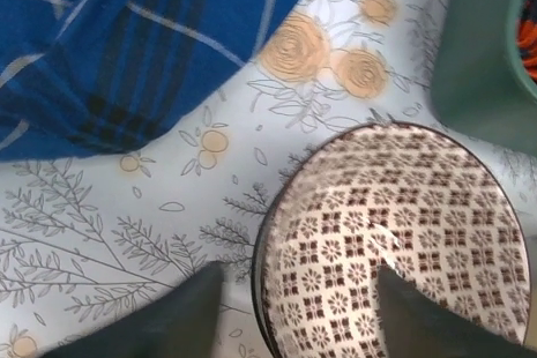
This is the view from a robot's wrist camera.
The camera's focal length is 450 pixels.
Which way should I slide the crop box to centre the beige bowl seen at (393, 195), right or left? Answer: right
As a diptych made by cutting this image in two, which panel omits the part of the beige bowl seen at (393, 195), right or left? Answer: left
